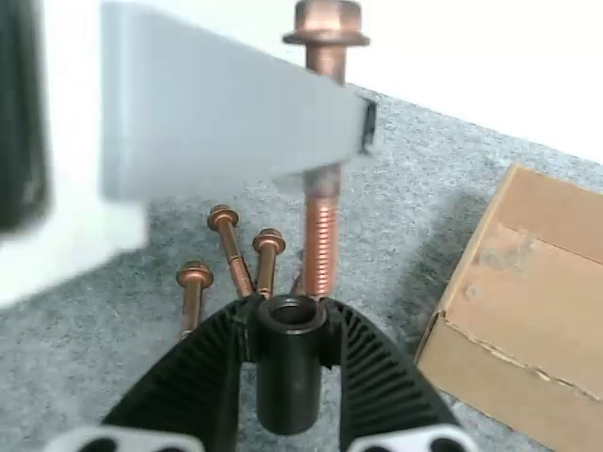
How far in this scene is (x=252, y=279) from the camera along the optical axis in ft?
0.828

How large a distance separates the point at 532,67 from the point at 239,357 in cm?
40.5

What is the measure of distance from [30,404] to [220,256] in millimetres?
118

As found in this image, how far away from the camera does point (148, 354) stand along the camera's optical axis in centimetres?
21.1

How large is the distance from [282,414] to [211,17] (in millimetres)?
572

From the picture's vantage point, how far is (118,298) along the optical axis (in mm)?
231

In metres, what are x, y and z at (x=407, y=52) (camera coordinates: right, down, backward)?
(0.099, -0.184, -0.449)

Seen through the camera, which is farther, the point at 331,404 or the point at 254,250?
the point at 254,250

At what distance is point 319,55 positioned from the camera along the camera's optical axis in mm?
100

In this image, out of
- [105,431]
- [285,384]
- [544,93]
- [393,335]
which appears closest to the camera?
[105,431]

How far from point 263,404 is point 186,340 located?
0.109 feet

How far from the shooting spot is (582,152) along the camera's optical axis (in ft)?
1.343

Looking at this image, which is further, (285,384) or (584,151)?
(584,151)

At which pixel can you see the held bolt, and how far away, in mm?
(323, 203), 118 mm

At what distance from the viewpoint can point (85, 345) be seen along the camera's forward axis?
0.689 feet

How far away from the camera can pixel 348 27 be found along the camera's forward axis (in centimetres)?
9.6

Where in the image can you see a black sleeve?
(286,367)

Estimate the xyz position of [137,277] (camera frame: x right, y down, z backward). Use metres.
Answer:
(-0.101, 0.029, -0.244)

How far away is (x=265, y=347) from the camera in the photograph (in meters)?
0.110
